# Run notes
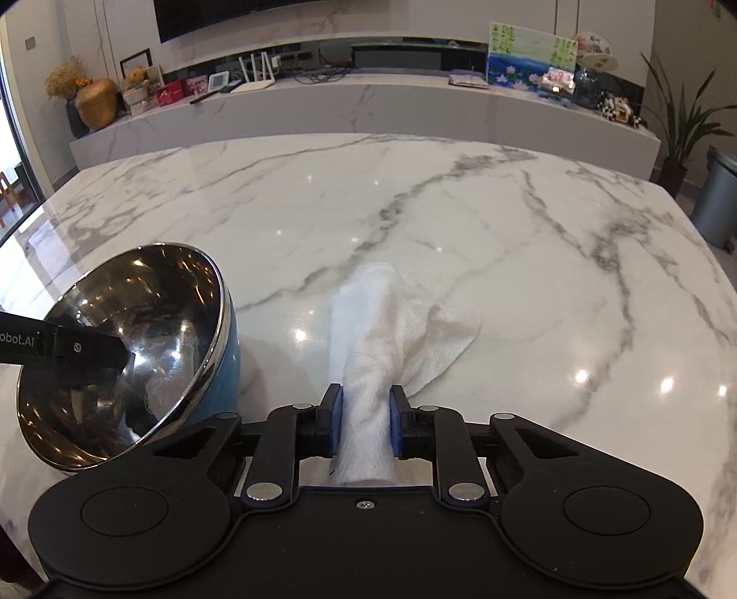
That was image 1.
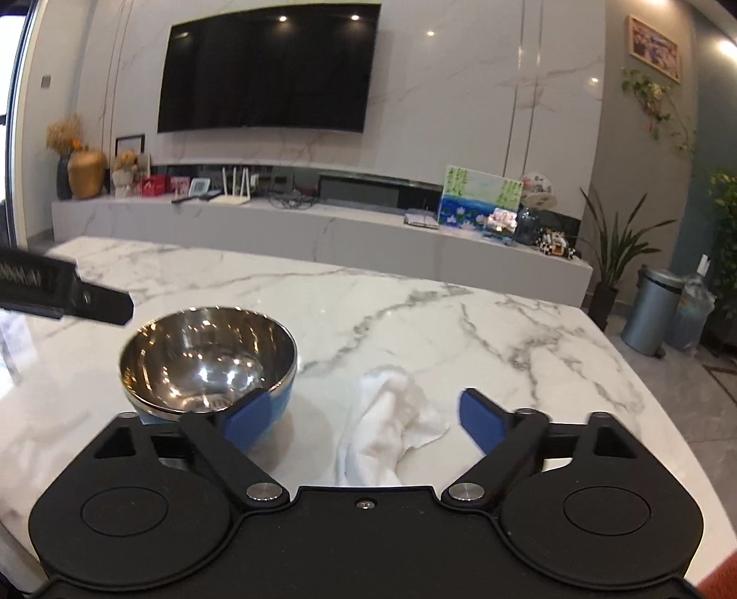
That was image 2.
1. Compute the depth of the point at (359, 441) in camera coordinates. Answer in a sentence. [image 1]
From where the picture was taken, the point at (359, 441) is about 11.1 centimetres away.
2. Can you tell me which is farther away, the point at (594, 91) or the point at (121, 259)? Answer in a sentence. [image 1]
Out of the point at (594, 91) and the point at (121, 259), the one further from the camera is the point at (594, 91).
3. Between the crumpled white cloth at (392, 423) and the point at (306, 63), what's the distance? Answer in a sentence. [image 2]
The straight-line distance between the crumpled white cloth at (392, 423) and the point at (306, 63) is 165.4 centimetres.
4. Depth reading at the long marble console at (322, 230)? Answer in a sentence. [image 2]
The range from the camera to the long marble console at (322, 230) is 148.3 centimetres.
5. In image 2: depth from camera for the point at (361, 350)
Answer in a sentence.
From the lens, the point at (361, 350) is about 37.1 centimetres away.
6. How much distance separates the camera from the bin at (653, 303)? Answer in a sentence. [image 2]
Measured from the camera, the bin at (653, 303) is 123.1 centimetres away.
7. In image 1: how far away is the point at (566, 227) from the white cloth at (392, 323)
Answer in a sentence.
Between the white cloth at (392, 323) and the point at (566, 227), the distance is 23.1 centimetres.
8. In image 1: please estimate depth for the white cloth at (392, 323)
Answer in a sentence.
The range from the camera to the white cloth at (392, 323) is 14.7 centimetres.
